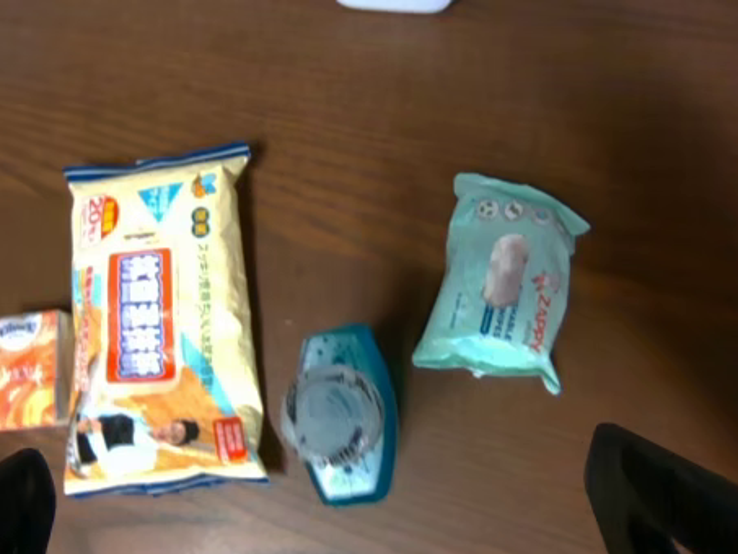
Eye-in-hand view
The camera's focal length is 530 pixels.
Where does the orange box near (x=33, y=336) sit, left or right, with respect to the gripper?
left
Euclidean distance, fingertips → the teal packet near (x=499, y=308) (centimetres)? Leave out the unit.
23.2
How far does the arm still need to advance before the fingertips are even with the orange box near (x=33, y=336) (centimetres)? Leave out the unit.
22.6
